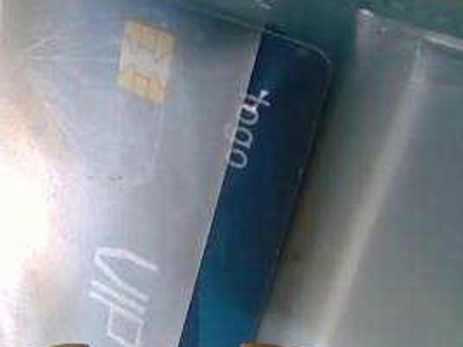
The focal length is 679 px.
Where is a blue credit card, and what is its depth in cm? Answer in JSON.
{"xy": [247, 260], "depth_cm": 10.3}
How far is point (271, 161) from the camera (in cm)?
9.5
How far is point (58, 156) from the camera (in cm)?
11.8
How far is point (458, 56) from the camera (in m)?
0.077
